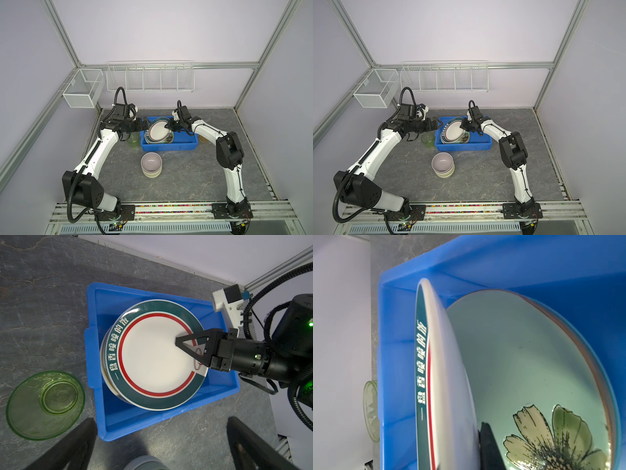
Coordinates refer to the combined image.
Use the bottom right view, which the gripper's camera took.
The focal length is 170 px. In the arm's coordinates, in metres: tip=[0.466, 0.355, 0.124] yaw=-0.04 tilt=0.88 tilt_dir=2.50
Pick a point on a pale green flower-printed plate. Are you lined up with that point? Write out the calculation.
Pale green flower-printed plate: at (528, 360)
Where the gripper would land if lowered straight down: (527, 398)
Gap right in the picture ~ 0.002 m
Gap up in the picture ~ 0.031 m
Picture right, in the arm's axes = (cos(yaw), sin(yaw)) = (cos(-0.04), sin(-0.04)) = (0.999, -0.040)
Picture up, in the arm's axes = (-sin(yaw), cos(yaw)) = (0.040, 0.999)
Move = gap right * picture right + gap up * picture up = 0.002 * (0.999, -0.040) + 0.031 * (0.040, 0.999) = (0.003, 0.031) m
New position = tip + move = (0.466, 0.355) + (0.003, 0.031) = (0.469, 0.386) m
Distance to move = sqrt(0.003**2 + 0.031**2) = 0.031 m
Lined up (within 0.02 m)? 0.031 >= 0.02, so no
